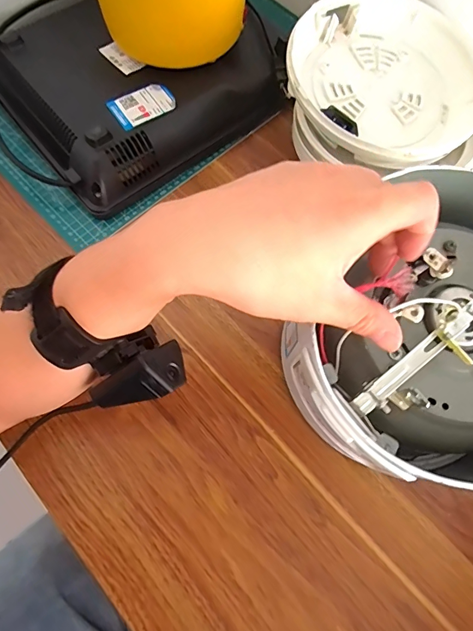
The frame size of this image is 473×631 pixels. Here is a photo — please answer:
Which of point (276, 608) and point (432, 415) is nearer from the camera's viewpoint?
point (432, 415)

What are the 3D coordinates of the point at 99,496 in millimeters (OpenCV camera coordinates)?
(-114, 150, 352)

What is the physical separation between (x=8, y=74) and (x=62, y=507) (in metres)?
0.442

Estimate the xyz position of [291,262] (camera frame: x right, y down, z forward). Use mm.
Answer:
(26, -25, 194)

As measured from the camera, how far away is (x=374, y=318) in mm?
223

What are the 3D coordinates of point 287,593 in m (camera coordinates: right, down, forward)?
(0.040, 0.215, 0.327)

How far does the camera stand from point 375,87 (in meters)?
0.424

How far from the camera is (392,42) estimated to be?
0.457 metres

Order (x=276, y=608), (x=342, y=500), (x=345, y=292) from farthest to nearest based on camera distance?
(x=342, y=500)
(x=276, y=608)
(x=345, y=292)

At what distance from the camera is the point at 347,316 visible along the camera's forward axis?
22.2cm

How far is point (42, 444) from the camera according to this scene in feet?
1.206

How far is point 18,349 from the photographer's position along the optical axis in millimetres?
252

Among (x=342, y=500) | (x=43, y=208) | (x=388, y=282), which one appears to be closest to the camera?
(x=388, y=282)

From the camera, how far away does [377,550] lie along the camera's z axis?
0.341m

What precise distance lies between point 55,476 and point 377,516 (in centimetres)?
27.6

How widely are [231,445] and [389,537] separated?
15.2cm

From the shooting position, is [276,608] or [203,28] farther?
[203,28]

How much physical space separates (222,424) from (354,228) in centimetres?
24.0

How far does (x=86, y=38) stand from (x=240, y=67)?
0.640ft

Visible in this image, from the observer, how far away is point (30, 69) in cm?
47.1

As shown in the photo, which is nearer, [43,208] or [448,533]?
[448,533]

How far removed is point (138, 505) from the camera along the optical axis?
34.9 cm

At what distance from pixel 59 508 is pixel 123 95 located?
0.408m
